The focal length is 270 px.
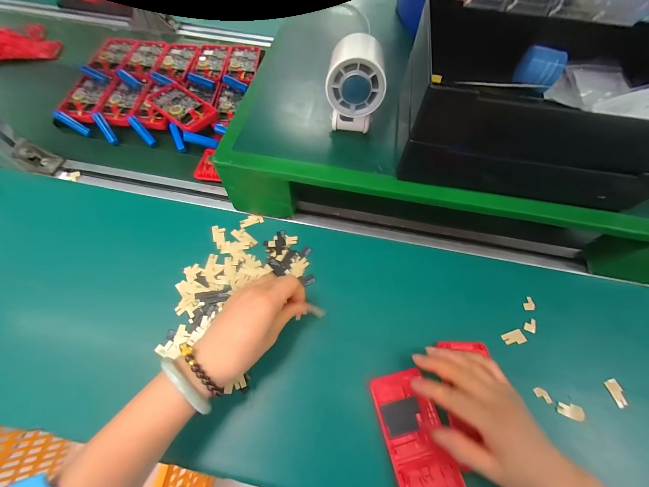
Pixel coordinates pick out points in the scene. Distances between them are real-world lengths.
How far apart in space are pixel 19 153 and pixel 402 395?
2.047 ft

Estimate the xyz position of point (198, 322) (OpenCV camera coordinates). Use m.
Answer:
(-0.155, 0.097, 0.337)

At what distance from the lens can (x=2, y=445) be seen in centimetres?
66.9

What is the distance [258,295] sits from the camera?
26.7cm

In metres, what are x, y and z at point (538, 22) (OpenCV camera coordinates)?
(0.235, -0.243, 0.301)

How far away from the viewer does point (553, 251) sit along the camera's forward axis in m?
0.398

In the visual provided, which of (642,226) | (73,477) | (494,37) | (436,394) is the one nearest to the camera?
(73,477)

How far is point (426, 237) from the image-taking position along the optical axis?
0.406 metres

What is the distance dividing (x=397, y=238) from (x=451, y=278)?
0.096 meters

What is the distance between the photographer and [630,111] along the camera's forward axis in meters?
0.249

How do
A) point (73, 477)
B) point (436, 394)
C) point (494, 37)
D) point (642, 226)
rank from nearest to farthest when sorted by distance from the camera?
1. point (73, 477)
2. point (436, 394)
3. point (642, 226)
4. point (494, 37)

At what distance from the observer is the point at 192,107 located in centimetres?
45.5

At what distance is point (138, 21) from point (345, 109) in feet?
2.136

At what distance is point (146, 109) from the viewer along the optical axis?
0.476m

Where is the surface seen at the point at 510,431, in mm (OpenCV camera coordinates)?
(161, 162, 236)

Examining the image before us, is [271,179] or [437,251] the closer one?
[271,179]

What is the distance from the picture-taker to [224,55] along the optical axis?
0.564 meters

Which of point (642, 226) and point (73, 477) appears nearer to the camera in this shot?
point (73, 477)

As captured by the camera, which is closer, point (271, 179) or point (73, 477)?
point (73, 477)

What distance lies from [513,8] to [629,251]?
1.033ft

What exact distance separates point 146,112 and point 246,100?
0.228 m

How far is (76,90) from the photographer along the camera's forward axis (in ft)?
1.605

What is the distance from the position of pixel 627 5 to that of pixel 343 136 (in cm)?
30.6
